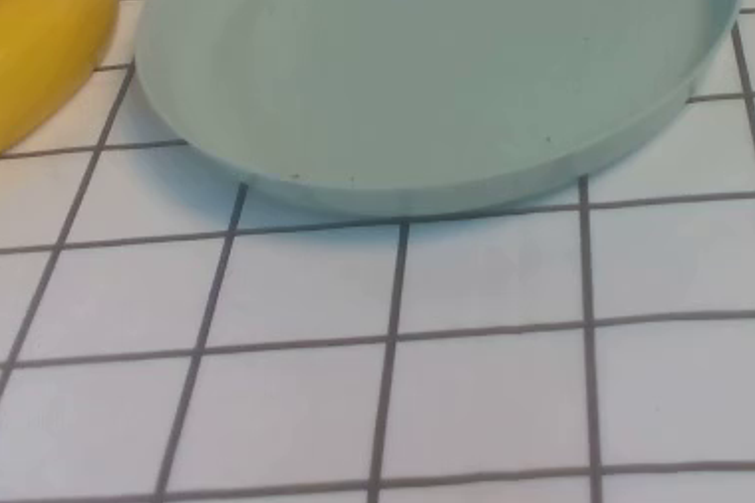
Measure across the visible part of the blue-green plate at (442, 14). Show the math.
Physical span ≈ 18.6 cm
Edge pixels: (136, 40), (737, 8)
Span in the image = √((737 - 136)² + (40 - 8)²) = 602 px
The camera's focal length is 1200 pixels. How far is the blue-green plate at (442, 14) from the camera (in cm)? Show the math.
Distance = focal length × physical span / span in the image = 1200 × 18.6 / 602 = 37.1 cm
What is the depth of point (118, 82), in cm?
39.3
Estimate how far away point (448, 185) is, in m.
0.311
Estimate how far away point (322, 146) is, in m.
0.351
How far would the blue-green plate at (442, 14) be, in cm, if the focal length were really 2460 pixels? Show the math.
Distance = focal length × physical span / span in the image = 2460 × 18.6 / 602 = 76.0 cm
